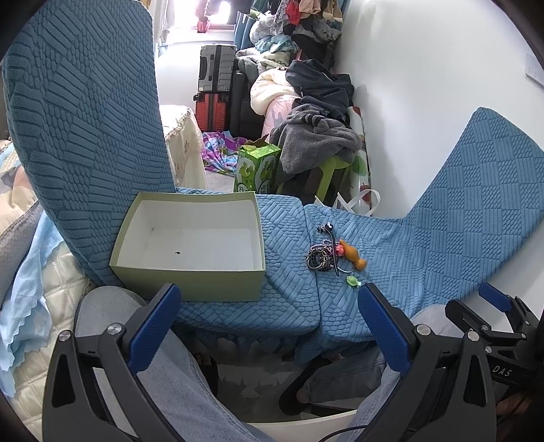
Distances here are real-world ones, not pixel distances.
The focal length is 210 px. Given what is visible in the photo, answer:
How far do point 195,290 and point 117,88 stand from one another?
353mm

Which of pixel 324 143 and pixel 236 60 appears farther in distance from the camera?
pixel 236 60

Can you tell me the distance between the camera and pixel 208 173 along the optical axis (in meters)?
1.288

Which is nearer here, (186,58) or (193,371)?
(193,371)

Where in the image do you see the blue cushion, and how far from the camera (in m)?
[291, 306], 0.355 m

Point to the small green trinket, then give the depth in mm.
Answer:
(353, 281), 404 mm

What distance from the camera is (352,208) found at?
856 millimetres

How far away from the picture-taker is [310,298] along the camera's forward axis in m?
0.373

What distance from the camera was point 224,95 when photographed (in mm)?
1348

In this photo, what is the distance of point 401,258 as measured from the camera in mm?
502

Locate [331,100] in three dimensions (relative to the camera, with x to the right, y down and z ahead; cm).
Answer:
(28.4, -57.3, 85.8)

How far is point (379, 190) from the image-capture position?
33.89 inches

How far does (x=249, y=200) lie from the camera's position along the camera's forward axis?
0.403 m

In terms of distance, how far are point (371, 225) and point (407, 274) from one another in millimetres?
180

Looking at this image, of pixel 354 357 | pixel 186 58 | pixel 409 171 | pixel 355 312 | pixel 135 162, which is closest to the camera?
pixel 135 162

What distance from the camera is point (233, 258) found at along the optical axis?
40.9 centimetres

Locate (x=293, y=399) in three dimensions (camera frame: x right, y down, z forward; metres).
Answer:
(0.067, 0.529, 0.453)

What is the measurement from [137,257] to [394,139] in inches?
38.45

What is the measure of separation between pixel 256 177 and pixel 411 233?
2.183ft

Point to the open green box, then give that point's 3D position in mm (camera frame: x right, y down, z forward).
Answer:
(190, 238), at (-175, 36, 425)
